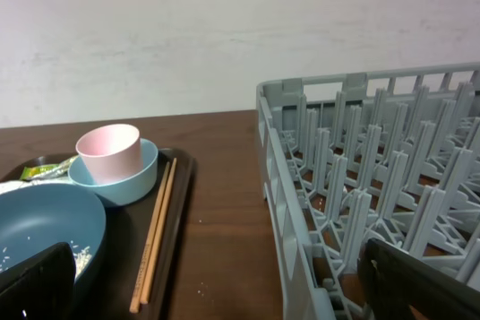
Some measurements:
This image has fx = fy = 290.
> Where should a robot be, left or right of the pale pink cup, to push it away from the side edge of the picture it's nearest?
Left
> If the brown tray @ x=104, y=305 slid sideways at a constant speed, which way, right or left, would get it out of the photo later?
Right
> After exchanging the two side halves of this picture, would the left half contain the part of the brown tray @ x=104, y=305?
No
